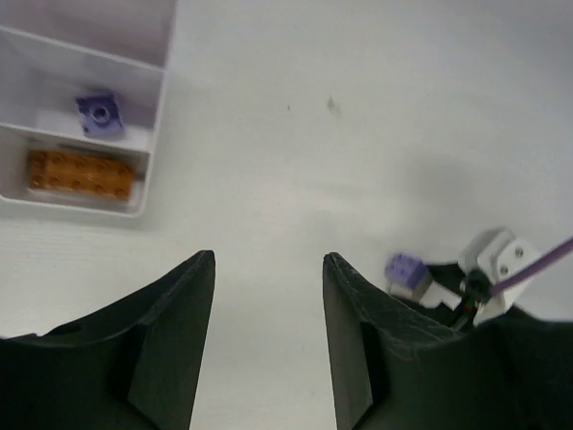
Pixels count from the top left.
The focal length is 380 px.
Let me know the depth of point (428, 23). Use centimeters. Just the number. 44
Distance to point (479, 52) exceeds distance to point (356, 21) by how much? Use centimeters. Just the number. 7
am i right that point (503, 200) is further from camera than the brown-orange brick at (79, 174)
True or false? True
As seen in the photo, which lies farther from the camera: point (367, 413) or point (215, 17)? point (215, 17)
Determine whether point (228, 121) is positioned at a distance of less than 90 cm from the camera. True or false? True
